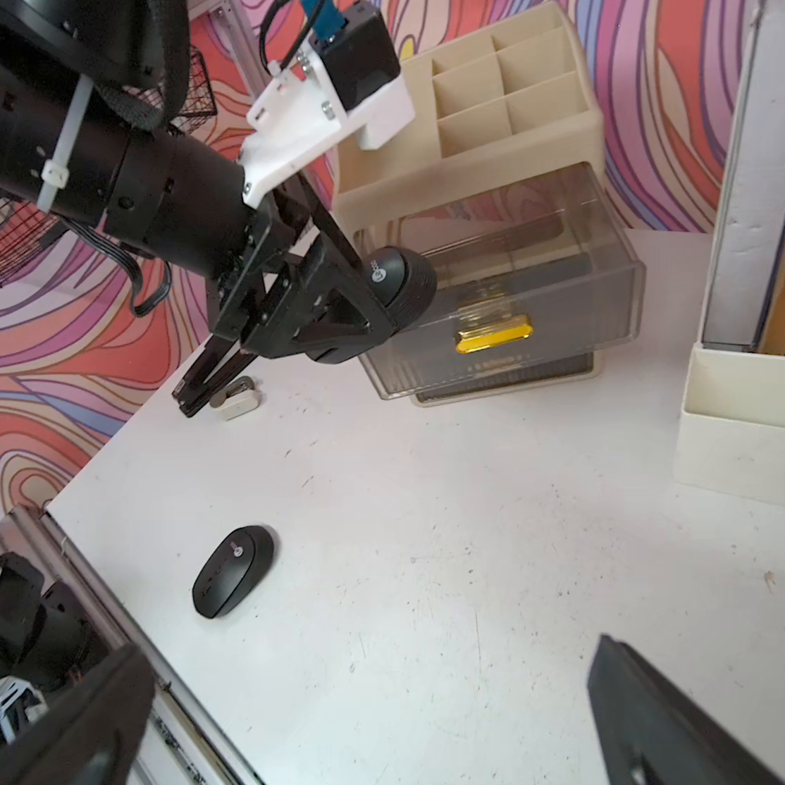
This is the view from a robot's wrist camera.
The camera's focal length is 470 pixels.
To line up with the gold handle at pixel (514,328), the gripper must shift right.
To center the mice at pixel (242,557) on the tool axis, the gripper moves 14.3 cm to the left and 26.8 cm down.
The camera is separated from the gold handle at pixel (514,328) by 32.0 cm.
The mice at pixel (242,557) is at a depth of 49.1 cm.
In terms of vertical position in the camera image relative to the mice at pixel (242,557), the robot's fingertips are further down.
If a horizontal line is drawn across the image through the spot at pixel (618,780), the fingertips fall above it.
